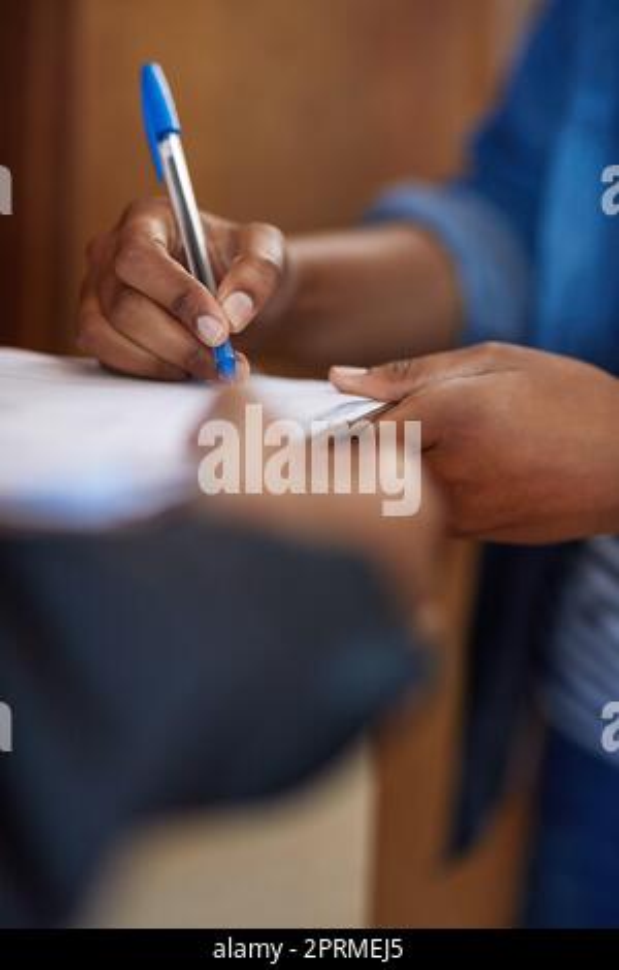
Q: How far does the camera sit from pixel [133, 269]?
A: 712 mm.
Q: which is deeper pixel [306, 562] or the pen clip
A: The pen clip.
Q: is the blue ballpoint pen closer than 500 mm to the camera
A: No.
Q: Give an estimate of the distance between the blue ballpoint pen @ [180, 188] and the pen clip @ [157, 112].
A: 35 mm.
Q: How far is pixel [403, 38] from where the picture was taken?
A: 890 mm.
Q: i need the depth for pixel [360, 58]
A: 870 mm.
